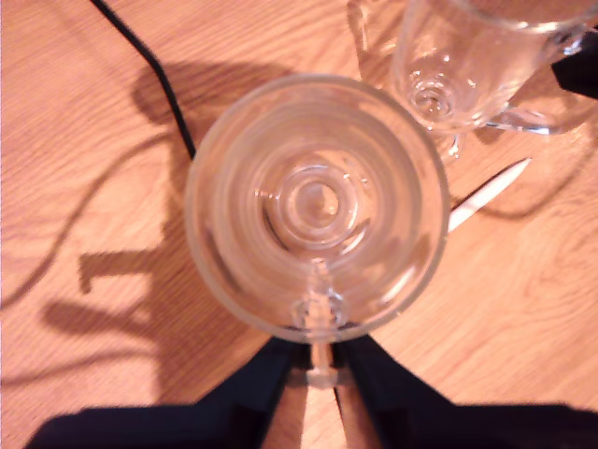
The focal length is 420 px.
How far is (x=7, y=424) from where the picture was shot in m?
0.207

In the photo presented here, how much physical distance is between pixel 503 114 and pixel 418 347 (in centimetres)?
14.9

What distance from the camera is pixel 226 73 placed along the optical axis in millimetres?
238

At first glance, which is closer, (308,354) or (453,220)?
(308,354)

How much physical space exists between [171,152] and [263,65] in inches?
2.84

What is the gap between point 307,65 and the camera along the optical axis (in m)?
0.245

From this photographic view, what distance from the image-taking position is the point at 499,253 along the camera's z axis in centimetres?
25.0

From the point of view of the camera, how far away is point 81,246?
0.220 metres

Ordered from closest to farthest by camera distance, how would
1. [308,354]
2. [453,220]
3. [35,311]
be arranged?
[308,354] < [35,311] < [453,220]

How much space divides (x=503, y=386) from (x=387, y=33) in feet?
0.713

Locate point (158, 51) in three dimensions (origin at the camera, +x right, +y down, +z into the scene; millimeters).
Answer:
(-84, -100, 235)

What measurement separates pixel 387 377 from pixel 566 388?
217 millimetres

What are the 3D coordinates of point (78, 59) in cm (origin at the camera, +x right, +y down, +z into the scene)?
(-12.4, -9.4, 22.9)

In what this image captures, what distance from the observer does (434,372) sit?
0.783 ft

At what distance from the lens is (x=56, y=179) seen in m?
0.222

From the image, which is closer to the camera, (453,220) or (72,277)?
(72,277)

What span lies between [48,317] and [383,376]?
0.195 meters

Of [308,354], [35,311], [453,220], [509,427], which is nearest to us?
[509,427]

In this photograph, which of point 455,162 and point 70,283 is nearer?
point 70,283

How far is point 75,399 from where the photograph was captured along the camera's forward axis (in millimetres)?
213

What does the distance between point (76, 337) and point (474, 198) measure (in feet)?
0.750

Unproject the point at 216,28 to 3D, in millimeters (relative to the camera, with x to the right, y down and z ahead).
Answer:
(-53, -116, 240)

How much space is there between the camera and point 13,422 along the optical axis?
0.208 m
